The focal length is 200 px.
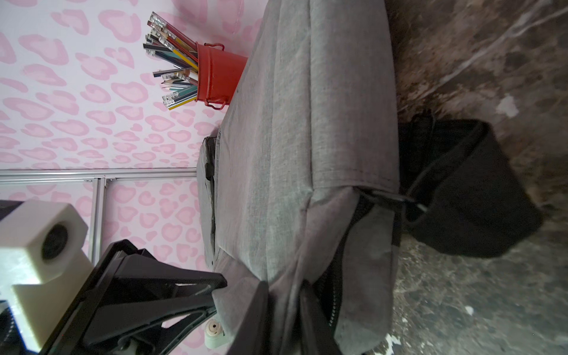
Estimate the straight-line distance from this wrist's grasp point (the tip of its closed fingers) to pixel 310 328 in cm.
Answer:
3.7

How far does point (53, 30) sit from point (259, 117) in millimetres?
461

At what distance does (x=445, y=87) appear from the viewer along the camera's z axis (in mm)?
137

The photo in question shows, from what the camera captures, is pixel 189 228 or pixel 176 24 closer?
pixel 176 24

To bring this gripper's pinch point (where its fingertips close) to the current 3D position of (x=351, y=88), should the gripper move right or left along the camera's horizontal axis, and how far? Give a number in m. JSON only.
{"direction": "right", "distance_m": 0.036}

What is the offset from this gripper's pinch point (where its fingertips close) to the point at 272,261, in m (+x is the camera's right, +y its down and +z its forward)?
(-0.006, -0.006, 0.018)

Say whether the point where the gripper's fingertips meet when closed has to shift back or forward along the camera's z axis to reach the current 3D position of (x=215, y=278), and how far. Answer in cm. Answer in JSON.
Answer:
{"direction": "forward", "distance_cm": 6.7}

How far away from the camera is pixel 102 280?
0.15m

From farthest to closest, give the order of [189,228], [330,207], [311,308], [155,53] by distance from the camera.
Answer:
[189,228], [155,53], [330,207], [311,308]

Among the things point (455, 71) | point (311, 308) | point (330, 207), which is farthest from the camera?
point (455, 71)

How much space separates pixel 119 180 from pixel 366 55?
3.102 feet

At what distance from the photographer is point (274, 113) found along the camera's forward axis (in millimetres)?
146

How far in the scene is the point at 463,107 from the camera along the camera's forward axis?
0.13 metres

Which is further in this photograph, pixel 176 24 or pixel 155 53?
pixel 176 24

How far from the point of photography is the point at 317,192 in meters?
0.10

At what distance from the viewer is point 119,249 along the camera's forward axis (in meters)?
0.18

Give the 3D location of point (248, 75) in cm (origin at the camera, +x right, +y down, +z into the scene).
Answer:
(-4.3, -12.5, 26.1)

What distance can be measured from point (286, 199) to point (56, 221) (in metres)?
0.13

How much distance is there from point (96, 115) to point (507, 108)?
2.478 feet

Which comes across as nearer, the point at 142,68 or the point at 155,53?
the point at 155,53

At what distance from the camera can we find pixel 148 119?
58.0 cm

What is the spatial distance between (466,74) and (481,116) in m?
0.03

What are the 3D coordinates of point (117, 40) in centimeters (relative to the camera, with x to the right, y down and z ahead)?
(-32.0, -25.0, 38.5)

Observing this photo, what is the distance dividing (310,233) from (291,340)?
0.04 meters

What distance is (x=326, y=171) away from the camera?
0.321 ft

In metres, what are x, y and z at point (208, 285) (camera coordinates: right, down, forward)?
(-0.061, 0.083, 0.165)

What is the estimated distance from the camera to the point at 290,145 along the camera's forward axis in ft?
0.38
